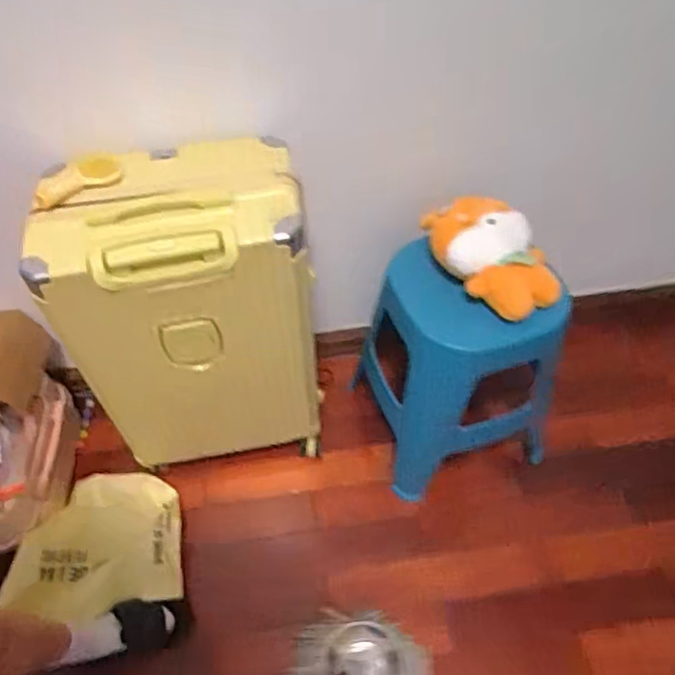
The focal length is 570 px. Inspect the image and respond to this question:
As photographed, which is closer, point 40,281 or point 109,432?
point 40,281

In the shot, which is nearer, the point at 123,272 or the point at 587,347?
the point at 123,272

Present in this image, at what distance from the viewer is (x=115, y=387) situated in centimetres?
104.7

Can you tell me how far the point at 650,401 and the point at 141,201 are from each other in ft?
4.49

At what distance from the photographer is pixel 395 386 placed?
48.79 inches

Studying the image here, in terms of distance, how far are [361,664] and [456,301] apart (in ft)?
2.23

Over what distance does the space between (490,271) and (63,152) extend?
76.7 cm

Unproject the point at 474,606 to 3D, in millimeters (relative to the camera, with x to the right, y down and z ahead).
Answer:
(274, 540, 1142)

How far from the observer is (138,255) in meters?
0.82

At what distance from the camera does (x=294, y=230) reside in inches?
33.15

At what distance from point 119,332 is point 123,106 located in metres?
0.37

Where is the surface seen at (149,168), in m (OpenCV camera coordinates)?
(-0.314, -0.281, 0.945)

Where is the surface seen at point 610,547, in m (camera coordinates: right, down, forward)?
(0.579, 0.448, 1.236)

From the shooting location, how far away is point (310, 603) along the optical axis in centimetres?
115.5

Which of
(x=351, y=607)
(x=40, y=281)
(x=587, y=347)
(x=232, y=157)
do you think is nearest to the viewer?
(x=40, y=281)

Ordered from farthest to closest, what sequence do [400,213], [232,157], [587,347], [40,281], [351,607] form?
[587,347] → [400,213] → [351,607] → [232,157] → [40,281]

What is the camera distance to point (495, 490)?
4.446ft

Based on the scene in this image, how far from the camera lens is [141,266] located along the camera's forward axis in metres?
0.83

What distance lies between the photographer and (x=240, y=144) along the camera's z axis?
0.97 metres

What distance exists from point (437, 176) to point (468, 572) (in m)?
0.83

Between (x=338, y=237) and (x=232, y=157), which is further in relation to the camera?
(x=338, y=237)

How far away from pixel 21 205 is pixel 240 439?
0.63 metres

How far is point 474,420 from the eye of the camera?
45.58 inches
